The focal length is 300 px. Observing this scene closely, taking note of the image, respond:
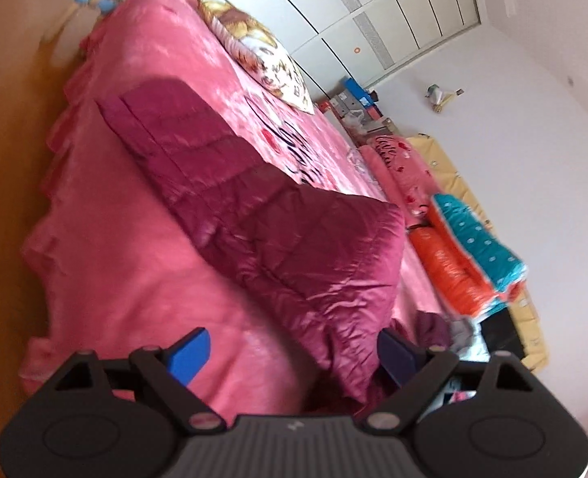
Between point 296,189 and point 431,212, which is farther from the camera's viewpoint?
point 431,212

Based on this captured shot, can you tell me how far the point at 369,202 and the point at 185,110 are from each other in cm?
18.9

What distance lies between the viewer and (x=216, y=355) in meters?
0.175

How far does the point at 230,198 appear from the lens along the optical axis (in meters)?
0.233

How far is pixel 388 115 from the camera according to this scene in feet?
7.664

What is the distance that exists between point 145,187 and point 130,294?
8.8 centimetres

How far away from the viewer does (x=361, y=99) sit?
7.226 ft

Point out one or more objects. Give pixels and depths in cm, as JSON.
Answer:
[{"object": "dark red padded coat", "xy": [281, 237], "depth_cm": 22.3}, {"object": "bed", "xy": [134, 229], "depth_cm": 18.8}]

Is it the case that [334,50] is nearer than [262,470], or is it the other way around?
[262,470]

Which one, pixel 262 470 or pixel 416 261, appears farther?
pixel 416 261

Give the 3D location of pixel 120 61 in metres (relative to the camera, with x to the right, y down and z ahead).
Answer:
(-0.226, -0.239, 0.298)

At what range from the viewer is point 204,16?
562mm

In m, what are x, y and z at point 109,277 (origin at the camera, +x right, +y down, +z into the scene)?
(-0.119, 0.023, 0.168)

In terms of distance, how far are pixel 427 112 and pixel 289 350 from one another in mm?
2477

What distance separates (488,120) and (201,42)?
7.287 ft

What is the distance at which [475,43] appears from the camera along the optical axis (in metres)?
1.971

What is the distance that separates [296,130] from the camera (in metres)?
0.677

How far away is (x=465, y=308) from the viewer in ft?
3.930
